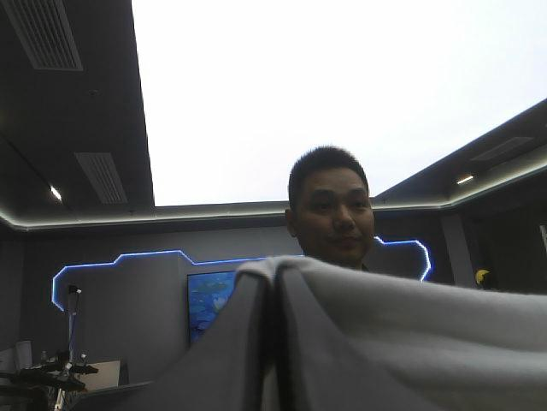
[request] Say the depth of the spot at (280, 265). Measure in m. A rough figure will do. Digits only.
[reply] 0.12
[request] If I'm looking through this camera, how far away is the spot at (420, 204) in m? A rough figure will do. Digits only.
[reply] 4.26
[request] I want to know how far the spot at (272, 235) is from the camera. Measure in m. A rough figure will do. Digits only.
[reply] 4.13
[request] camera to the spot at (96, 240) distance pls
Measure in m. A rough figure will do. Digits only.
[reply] 4.08
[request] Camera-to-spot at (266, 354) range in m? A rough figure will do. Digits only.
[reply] 0.11
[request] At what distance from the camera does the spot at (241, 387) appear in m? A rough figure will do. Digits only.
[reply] 0.06
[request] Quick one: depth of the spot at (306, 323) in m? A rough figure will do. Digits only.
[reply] 0.09
